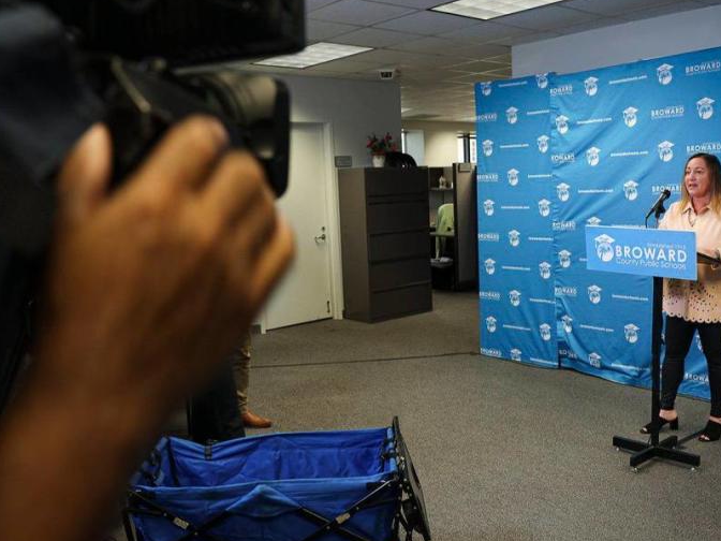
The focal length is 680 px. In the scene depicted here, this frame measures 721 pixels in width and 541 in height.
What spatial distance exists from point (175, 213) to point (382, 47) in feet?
19.7

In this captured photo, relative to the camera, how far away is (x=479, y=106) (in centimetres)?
550

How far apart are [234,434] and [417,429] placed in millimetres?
1284

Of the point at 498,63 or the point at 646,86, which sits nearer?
the point at 646,86

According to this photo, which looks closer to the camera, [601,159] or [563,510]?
[563,510]

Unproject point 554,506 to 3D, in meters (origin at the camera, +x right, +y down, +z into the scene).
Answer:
(0.88, 1.07, 3.02)

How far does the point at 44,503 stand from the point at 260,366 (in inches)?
216

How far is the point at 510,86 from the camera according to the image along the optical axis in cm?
530

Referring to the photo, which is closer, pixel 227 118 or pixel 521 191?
pixel 227 118

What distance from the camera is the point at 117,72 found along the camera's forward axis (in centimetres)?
41

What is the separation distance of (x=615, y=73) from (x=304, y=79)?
11.9ft

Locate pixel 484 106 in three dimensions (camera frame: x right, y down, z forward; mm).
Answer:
(1014, -1336, 5485)

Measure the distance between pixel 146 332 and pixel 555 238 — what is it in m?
5.06

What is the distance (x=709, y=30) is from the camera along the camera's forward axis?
4649 millimetres

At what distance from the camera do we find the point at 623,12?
15.8 ft

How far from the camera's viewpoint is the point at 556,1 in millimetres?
4590

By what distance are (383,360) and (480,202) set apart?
157 cm

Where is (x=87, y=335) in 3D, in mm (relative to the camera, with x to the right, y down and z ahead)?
(-141, 34, 358)

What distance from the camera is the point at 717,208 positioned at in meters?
3.62

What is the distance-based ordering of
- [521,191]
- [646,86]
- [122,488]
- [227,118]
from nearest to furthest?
[122,488]
[227,118]
[646,86]
[521,191]

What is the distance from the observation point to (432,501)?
311cm

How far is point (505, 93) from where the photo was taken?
5332mm

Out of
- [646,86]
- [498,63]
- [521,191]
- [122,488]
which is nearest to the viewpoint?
[122,488]
